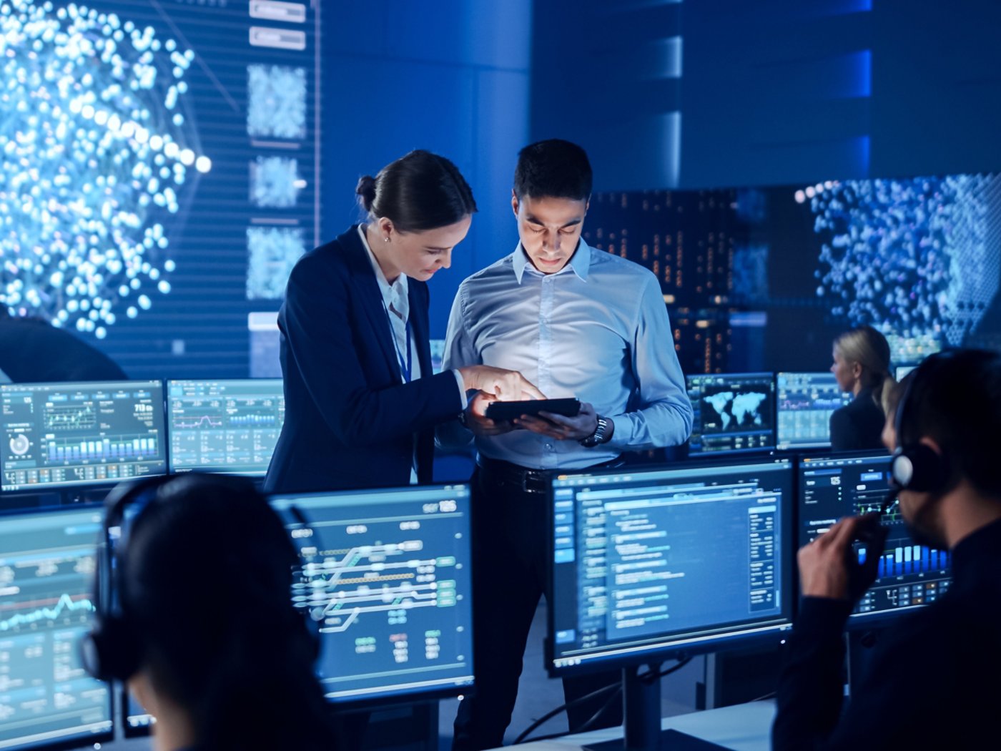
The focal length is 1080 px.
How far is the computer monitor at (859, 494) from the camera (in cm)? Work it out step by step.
Edges: (803, 455), (897, 616)
Real size: about 35.0 cm
Size in pixels = sqrt((897 - 803)^2 + (616 - 455)^2) = 186 px
Distance = focal length * real size / size in pixels = 1080 * 35.0 / 186 = 203.2 cm
